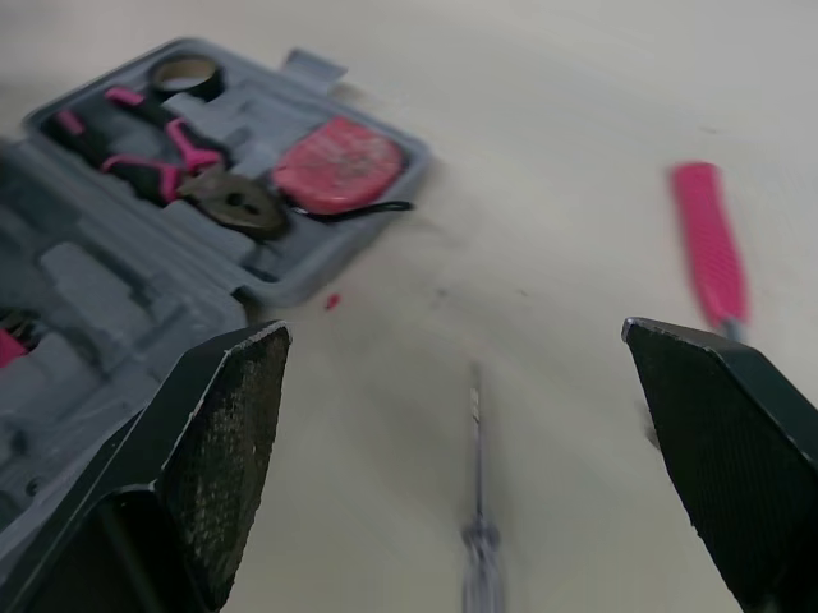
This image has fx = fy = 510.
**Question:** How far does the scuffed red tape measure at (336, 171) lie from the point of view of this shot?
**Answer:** 249 mm

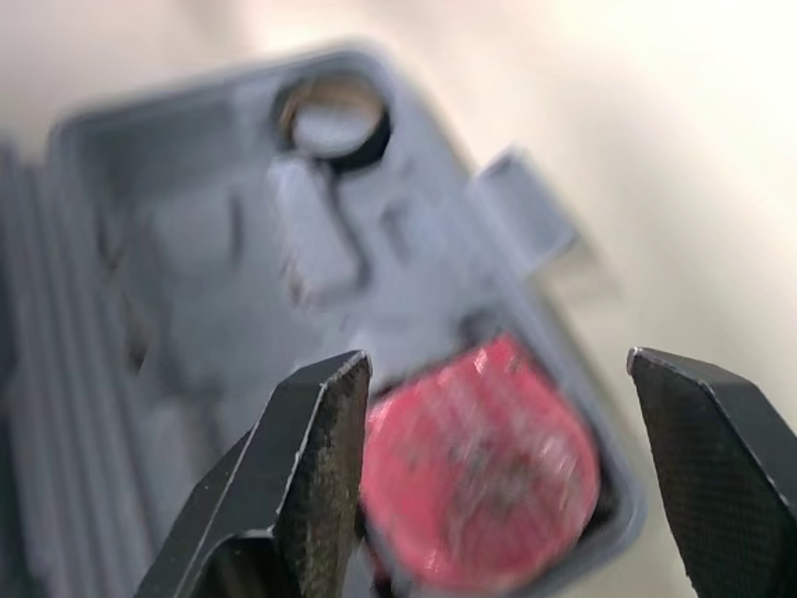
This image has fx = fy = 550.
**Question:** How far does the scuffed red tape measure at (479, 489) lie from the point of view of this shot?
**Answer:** 139 mm

